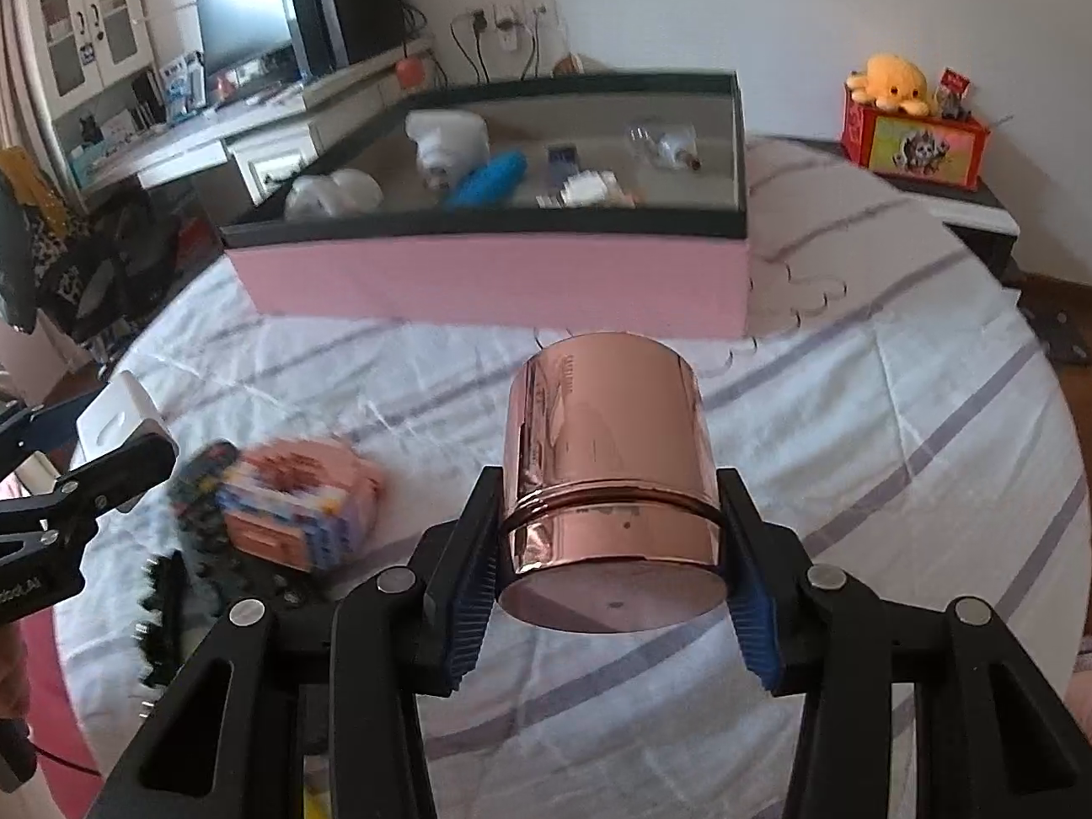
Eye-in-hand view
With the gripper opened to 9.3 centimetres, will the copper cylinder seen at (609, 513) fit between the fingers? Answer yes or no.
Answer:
yes
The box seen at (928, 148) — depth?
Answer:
The camera is 91.1 centimetres from the box seen at (928, 148).
